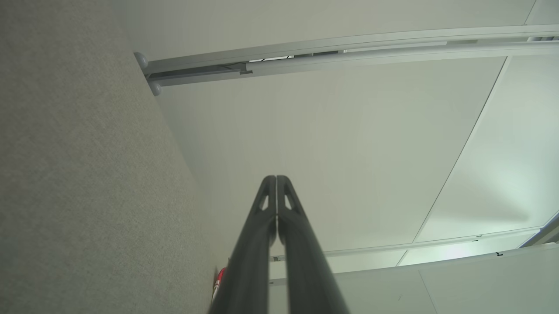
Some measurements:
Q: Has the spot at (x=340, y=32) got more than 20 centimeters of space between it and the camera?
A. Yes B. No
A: A. Yes
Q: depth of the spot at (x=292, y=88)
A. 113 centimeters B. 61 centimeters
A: B. 61 centimeters
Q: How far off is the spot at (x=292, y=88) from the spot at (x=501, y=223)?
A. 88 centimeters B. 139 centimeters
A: B. 139 centimeters
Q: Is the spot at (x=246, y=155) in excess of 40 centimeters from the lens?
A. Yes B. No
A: A. Yes
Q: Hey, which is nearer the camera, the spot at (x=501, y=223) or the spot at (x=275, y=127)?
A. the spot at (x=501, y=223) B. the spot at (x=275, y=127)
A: B. the spot at (x=275, y=127)
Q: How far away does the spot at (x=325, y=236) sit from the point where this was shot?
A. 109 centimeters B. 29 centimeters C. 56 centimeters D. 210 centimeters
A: A. 109 centimeters
